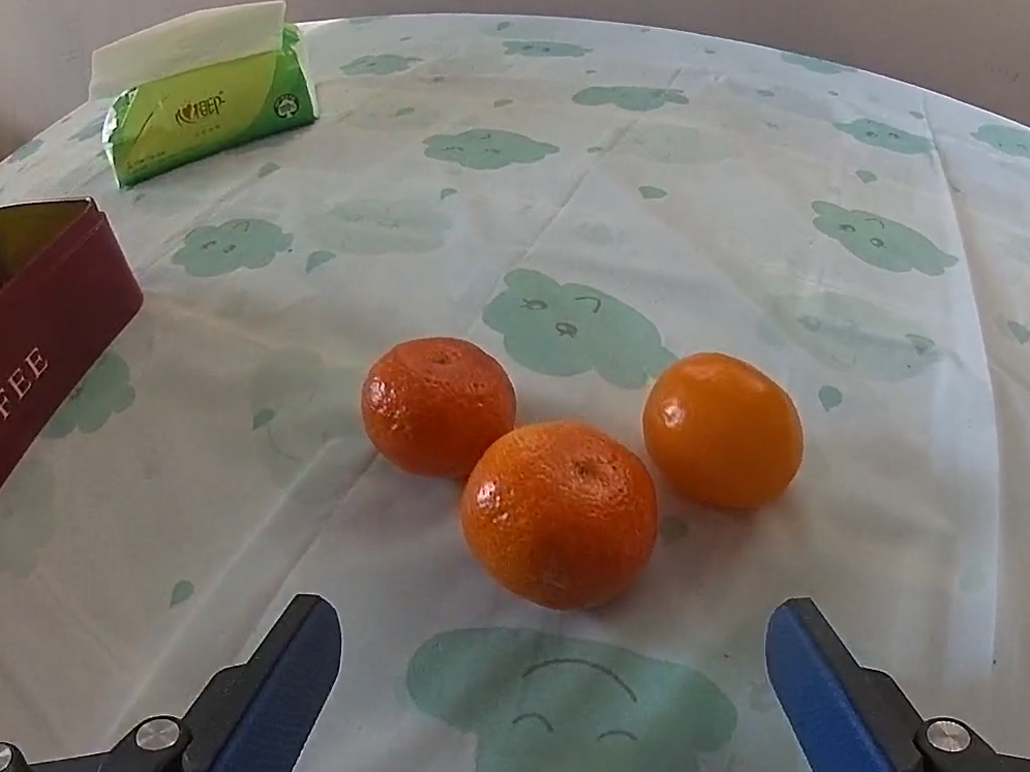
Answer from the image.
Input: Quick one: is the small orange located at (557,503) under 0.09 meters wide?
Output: yes
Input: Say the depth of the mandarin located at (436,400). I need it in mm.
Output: 146 millimeters
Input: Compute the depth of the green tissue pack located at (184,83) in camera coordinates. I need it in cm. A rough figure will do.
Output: 29 centimeters
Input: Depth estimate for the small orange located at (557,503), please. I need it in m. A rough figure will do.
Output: 0.12 meters
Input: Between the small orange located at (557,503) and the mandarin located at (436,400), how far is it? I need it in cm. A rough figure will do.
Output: 4 centimeters
